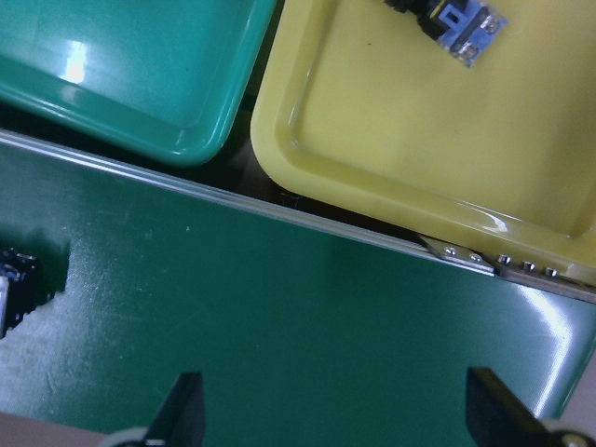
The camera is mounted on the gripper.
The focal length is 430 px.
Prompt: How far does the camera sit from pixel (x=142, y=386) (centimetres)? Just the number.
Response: 23.2

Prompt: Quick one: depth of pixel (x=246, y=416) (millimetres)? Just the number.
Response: 239

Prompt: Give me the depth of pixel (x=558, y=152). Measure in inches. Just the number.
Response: 10.7

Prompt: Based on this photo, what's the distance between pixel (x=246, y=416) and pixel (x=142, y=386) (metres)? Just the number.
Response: 0.058

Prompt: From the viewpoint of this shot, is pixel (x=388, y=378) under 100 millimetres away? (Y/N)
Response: N

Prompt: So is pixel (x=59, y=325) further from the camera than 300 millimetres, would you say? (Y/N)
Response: N

